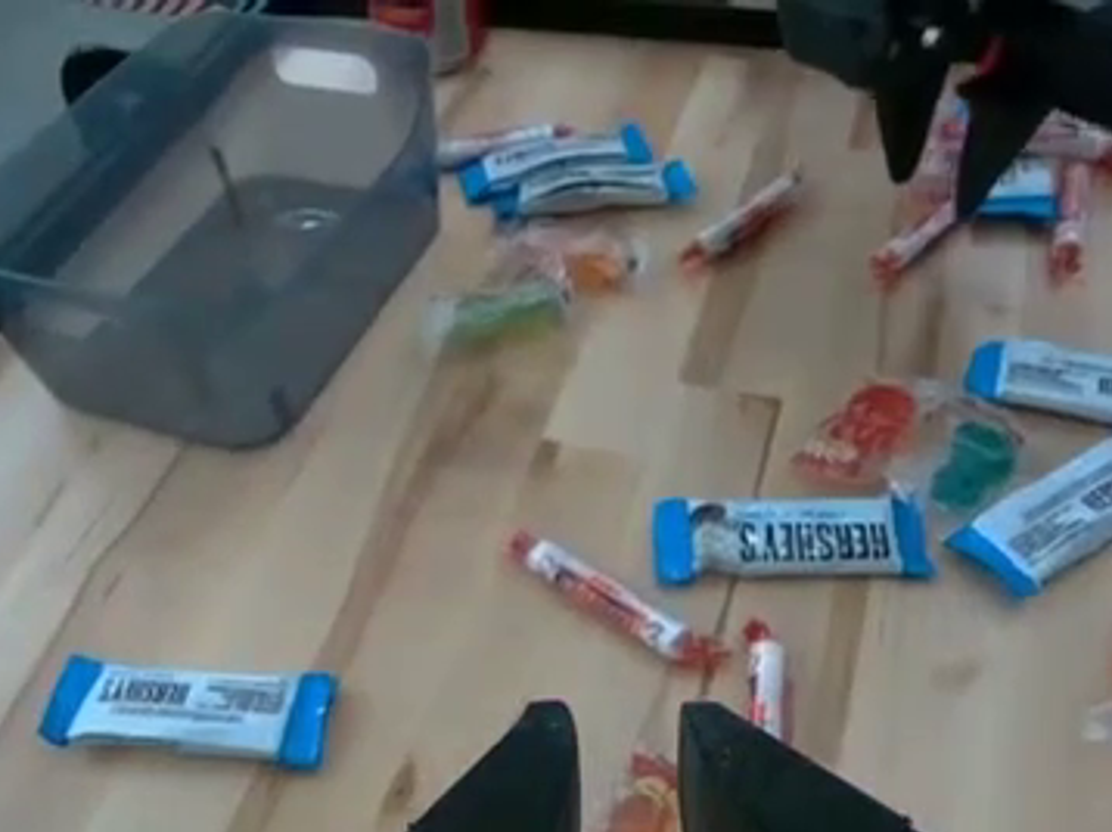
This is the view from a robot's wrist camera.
(1) Compared to 98 millimetres, is the grey bin @ (187, 246) wider?
Solution: Yes
(2) How far away does the candy @ (601, 594) sit from the point where this was shot?
Solution: 342 millimetres
